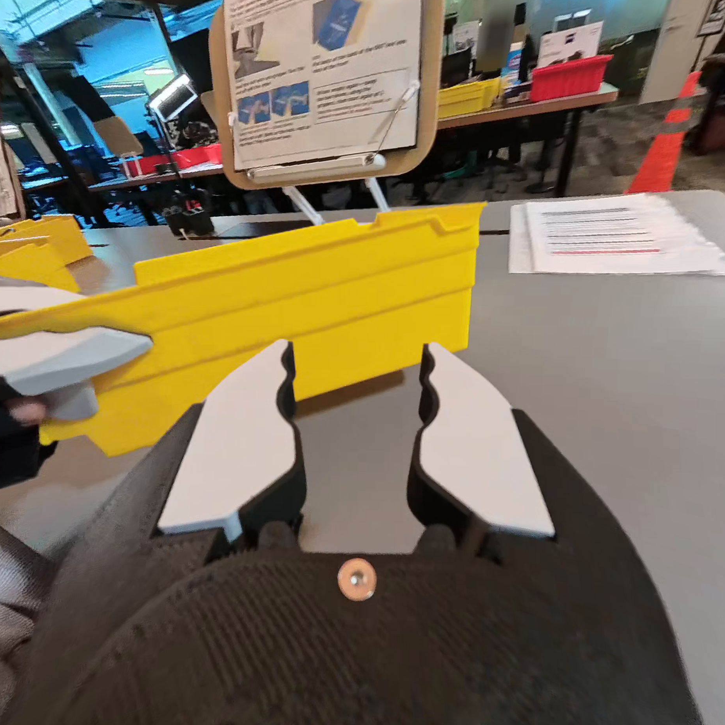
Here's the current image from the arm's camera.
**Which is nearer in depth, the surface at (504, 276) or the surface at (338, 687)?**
surface at (338, 687)

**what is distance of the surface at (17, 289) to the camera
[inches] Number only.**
6.3

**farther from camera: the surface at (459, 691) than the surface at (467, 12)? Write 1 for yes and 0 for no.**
0

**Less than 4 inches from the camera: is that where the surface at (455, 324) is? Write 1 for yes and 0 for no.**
0

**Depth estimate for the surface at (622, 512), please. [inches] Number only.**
7.2

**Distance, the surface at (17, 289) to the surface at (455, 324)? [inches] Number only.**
9.9

